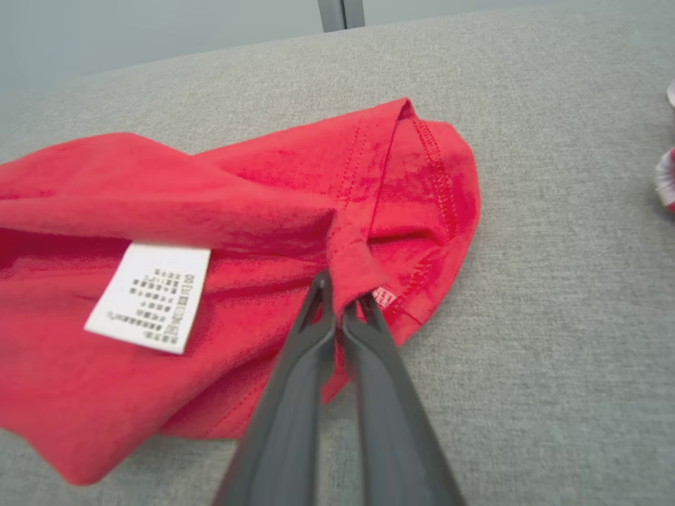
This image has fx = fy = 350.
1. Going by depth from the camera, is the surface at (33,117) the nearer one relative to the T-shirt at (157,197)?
Nope.
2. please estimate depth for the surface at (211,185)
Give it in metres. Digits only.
0.125
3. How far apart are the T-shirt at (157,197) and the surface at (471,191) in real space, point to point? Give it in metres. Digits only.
0.119
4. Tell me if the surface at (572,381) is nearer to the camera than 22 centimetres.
Yep.
